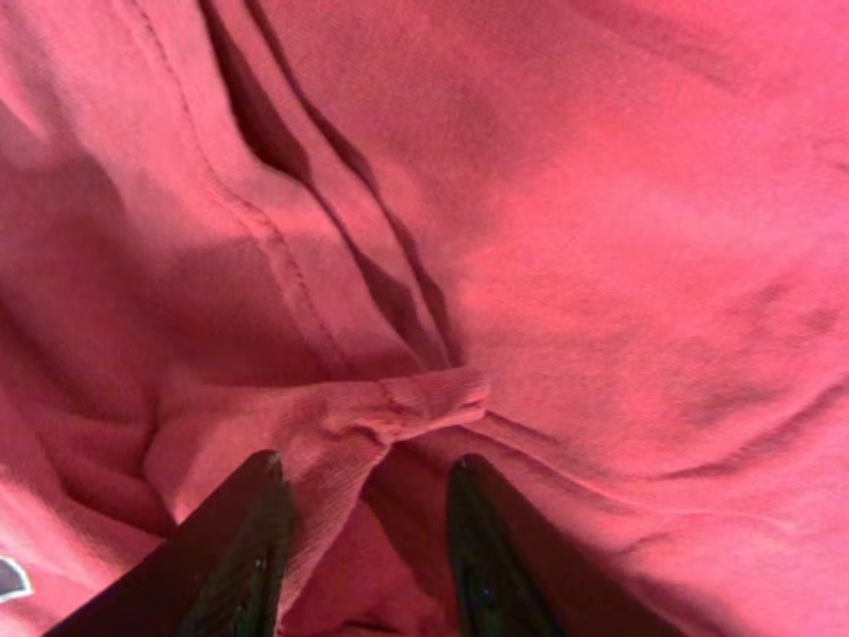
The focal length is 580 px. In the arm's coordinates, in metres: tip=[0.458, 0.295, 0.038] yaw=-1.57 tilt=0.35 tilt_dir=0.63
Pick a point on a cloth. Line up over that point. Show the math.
Cloth: at (388, 411)
Going straight down, the gripper lands at: (401, 441)
Offset right in the image: about 0.000 m
Offset up in the image: about 0.013 m
Image right, in the arm's axes = (cos(yaw), sin(yaw)) = (cos(-1.57), sin(-1.57)) = (0.001, -1.000)
Image up, in the arm's axes = (-sin(yaw), cos(yaw)) = (1.000, 0.001)
Move = offset right * image right + offset up * image up = 0.000 * (0.001, -1.000) + 0.013 * (1.000, 0.001) = (0.013, 0.000) m
New position = tip + move = (0.458, 0.295) + (0.013, 0.000) = (0.471, 0.295) m
Length of the move = sqrt(0.013^2 + 0.000^2) = 0.013 m
Already lined up (within 0.02 m)? 0.013 < 0.02, so yes
